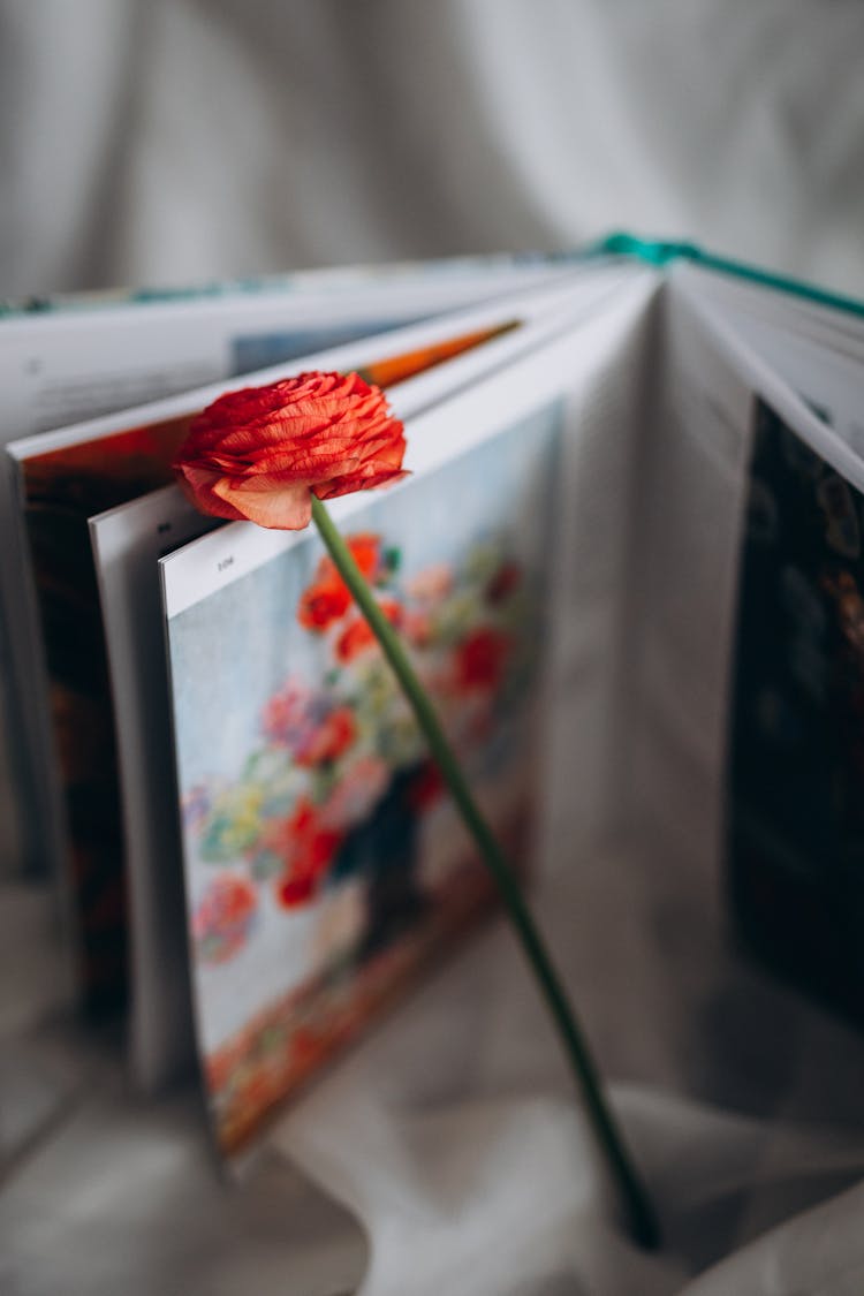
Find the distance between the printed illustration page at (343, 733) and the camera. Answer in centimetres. 47.2 cm.
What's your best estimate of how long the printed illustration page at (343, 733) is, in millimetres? 261 mm.
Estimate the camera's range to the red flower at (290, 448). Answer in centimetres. 38.1 cm.
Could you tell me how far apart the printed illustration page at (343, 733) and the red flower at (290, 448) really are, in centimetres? 11.4 cm.
